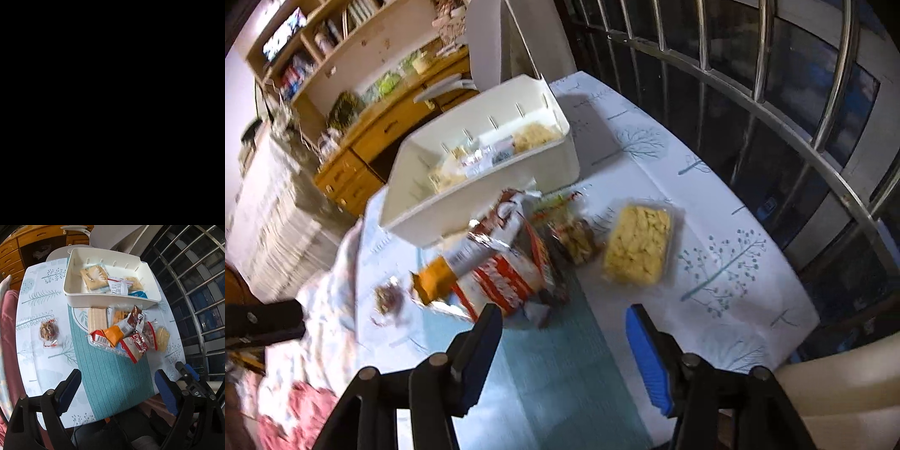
> Out of the red-and-white bag at x=138, y=346 and the wafer pack at x=97, y=319, which one is the farther away? Reply in plain English.
The wafer pack, I'd say.
> the orange pouch at x=116, y=333 further from lens than the pale yellow cracker pack at x=162, y=338
(Y/N)
N
> Estimate how far from the lens the white bin at x=107, y=299 is. Reply in plain English.
Around 0.30 m.
> Please verify whether the lens is less than 0.5 m from the striped mat at x=114, y=377. (Y/N)
Y
